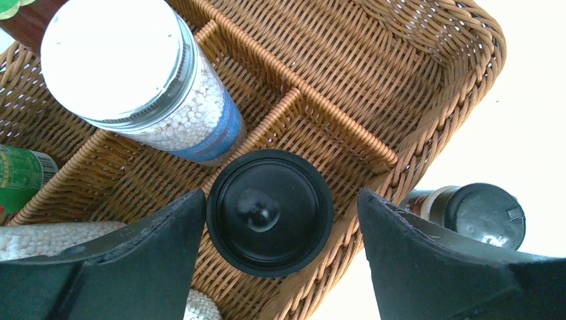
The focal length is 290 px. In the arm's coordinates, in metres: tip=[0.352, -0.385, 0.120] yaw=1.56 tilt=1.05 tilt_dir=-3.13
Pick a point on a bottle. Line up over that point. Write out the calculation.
Bottle: pixel (144, 89)
Spot straight below the gripper: (281, 195)
Offset right in the picture ≈ -0.050 m
Offset up in the picture ≈ 0.037 m
Picture right, in the arm's axes = (cos(yaw), sin(yaw)) = (cos(1.56), sin(1.56)) = (0.011, 1.000)
Picture up, in the arm's axes = (-sin(yaw), cos(yaw)) = (-1.000, 0.011)
Move = offset right · picture right + offset up · picture up = -0.050 · (0.011, 1.000) + 0.037 · (-1.000, 0.011) = (-0.038, -0.050) m
Goal = tip + move = (0.352, -0.385) + (-0.038, -0.050) = (0.314, -0.435) m
Distance to move = √((-0.038)² + (-0.050)²) = 0.063 m
Already lined up (within 0.02 m)? 0.063 ≥ 0.02, so no
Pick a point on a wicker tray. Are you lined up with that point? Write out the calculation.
Wicker tray: pixel (358, 78)
Spot straight below the gripper: (281, 195)
Offset right in the picture ≈ 0.065 m
Offset up in the picture ≈ 0.110 m
Picture right, in the arm's axes = (cos(yaw), sin(yaw)) = (cos(1.56), sin(1.56)) = (0.011, 1.000)
Picture up, in the arm's axes = (-sin(yaw), cos(yaw)) = (-1.000, 0.011)
Move = offset right · picture right + offset up · picture up = 0.065 · (0.011, 1.000) + 0.110 · (-1.000, 0.011) = (-0.109, 0.066) m
Goal = tip + move = (0.352, -0.385) + (-0.109, 0.066) = (0.243, -0.319) m
Distance to move = √((-0.109)² + 0.066²) = 0.127 m
Lined up (within 0.02 m)? 0.127 ≥ 0.02, so no
